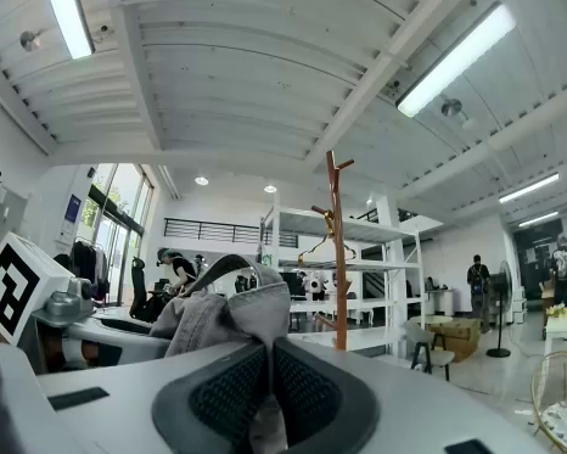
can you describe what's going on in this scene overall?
a dark-tipped gripper is at some grey fabric in a large, white-walled room with a ridged ceiling and long lights. behind it there's a brown wooden stand, white metal shelving and a black standing fan. a few people are around the room, and tall windows let in daylight on the left.
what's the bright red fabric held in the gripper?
the fabric at the gripper is grey, not bright red.
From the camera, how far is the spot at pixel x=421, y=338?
1.46 m.
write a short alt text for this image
a wide-angle view from a gripper holding grey fabric in a bright white workshop with shelves, a wooden stand and people in the background.
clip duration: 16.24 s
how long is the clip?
the clip is 16.24 s long.
